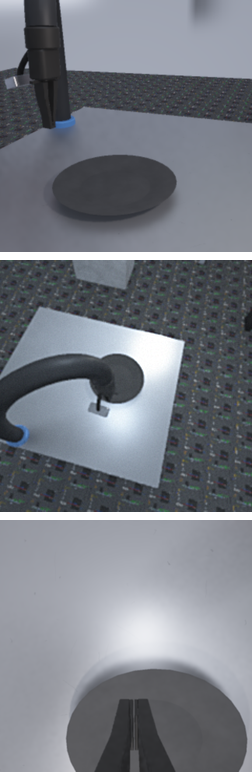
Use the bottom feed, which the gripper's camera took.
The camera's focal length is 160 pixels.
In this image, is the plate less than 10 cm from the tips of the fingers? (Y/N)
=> N
